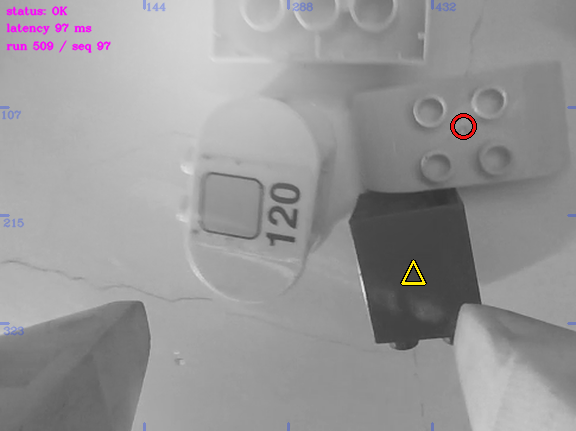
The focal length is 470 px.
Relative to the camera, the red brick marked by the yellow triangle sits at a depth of 129 millimetres.
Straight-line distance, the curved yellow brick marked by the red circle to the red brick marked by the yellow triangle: 43 millimetres.
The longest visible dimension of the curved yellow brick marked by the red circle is 60 millimetres.
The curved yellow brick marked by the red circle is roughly 31 millimetres across.
